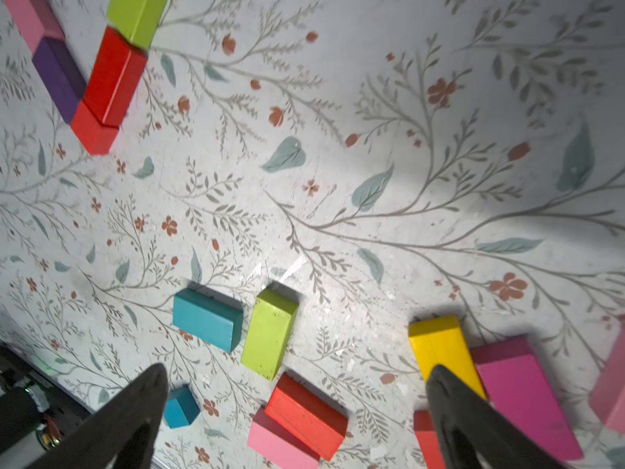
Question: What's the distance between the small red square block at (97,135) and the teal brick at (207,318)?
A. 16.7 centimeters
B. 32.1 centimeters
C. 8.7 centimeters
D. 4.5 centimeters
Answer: A

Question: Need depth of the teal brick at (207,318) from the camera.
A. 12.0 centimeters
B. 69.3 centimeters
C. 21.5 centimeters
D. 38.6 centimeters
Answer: C

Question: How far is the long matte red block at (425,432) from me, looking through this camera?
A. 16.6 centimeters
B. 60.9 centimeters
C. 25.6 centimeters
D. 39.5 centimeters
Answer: A

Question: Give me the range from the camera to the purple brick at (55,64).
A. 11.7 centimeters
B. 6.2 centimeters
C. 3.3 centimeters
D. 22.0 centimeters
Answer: D

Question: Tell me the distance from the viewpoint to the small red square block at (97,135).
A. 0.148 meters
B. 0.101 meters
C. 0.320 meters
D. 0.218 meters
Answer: D

